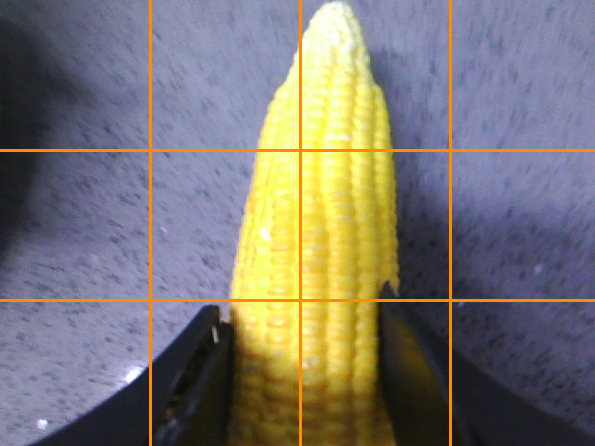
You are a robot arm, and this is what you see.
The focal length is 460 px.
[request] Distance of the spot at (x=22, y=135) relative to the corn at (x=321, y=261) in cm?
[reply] around 18.7 centimetres
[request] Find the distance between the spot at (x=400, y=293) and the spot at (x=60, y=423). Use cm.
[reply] around 14.1 centimetres
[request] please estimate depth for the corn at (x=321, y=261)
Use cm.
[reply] around 10.2 centimetres
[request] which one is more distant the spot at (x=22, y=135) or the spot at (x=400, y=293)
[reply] the spot at (x=22, y=135)
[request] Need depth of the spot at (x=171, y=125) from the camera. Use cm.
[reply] around 20.9 centimetres
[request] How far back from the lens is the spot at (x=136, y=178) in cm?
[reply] around 20.4 centimetres
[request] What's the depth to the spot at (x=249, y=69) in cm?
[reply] around 21.0 centimetres
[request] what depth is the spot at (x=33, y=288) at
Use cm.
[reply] around 19.8 centimetres
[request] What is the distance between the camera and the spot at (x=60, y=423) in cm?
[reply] around 18.0 centimetres
